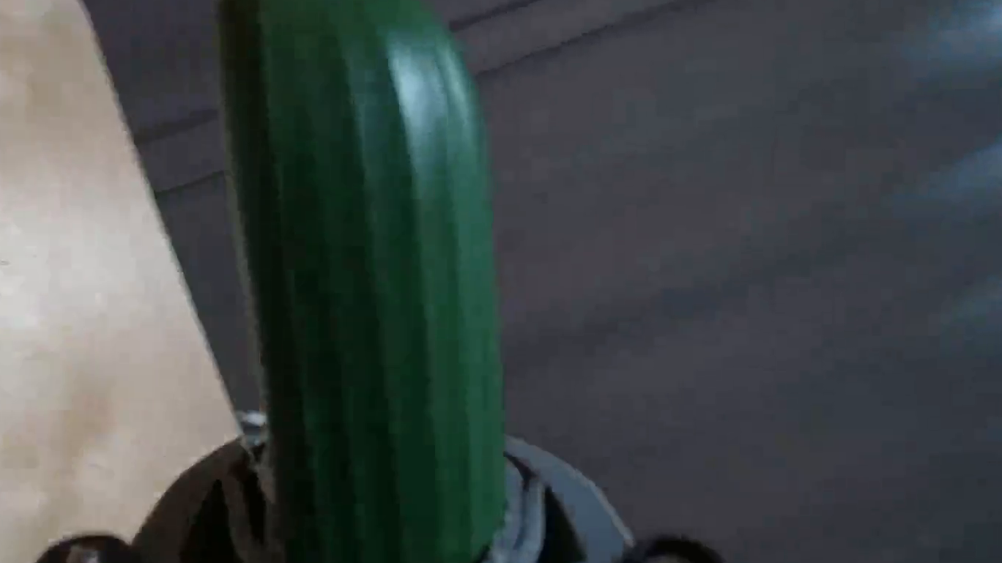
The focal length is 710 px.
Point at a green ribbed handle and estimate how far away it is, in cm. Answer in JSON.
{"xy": [349, 99], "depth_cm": 7.0}
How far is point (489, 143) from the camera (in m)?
1.098
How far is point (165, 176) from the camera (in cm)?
110.7
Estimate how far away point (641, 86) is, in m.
1.086
